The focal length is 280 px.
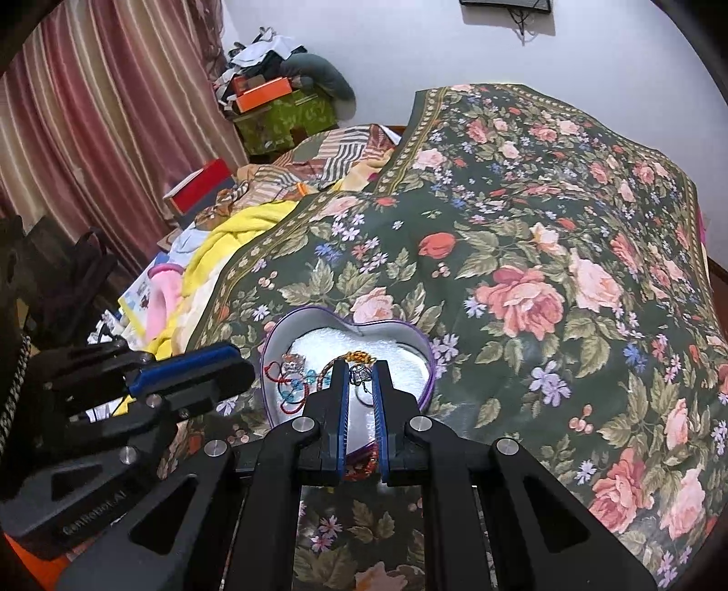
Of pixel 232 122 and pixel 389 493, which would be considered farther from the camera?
pixel 232 122

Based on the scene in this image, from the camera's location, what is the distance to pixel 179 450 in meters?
0.17

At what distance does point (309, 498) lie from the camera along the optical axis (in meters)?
0.13

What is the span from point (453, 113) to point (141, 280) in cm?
97.2

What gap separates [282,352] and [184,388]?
79 millimetres

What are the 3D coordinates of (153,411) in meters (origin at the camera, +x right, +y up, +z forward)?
(-0.073, -0.041, 0.077)

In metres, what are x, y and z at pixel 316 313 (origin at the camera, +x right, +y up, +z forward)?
(-0.024, -0.008, 0.178)

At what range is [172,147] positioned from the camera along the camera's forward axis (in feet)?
3.98

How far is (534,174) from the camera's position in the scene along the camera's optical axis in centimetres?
37.0

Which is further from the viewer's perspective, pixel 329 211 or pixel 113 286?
pixel 113 286

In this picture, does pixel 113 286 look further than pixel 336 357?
Yes

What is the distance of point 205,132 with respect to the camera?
1284mm

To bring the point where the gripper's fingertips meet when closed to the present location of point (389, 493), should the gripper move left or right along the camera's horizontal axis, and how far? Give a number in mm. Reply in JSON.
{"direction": "right", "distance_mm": 18}

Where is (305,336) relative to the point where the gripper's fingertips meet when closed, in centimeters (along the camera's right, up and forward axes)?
(-3.3, 1.3, 5.0)

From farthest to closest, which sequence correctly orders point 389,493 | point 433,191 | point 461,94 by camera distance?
point 461,94, point 433,191, point 389,493

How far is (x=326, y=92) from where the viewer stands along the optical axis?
1287 millimetres

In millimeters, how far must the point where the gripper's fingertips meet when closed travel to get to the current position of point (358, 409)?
20

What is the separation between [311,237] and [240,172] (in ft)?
2.57

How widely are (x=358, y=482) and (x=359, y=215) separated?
0.736 ft

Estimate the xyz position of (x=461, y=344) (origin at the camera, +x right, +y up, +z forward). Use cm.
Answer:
(6.6, -2.7, 16.5)

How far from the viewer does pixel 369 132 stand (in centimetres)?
85.3

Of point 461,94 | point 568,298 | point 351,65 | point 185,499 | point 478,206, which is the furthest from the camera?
point 351,65

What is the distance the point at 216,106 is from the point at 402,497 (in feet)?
6.20

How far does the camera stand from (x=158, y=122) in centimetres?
107.7

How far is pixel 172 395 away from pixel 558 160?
1.940 feet

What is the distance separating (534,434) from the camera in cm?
12.6

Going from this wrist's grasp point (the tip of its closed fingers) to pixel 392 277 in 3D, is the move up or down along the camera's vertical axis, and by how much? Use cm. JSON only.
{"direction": "up", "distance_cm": 5.4}
